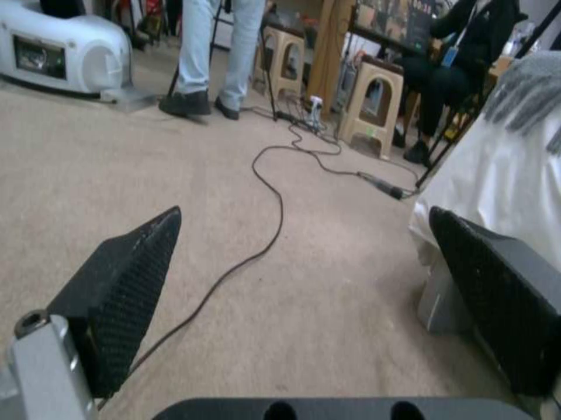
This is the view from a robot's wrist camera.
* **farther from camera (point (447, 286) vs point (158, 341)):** point (447, 286)
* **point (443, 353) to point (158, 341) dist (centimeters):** 66.1
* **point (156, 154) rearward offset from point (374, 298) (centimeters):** 21.9
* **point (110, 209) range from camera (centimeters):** 70.8
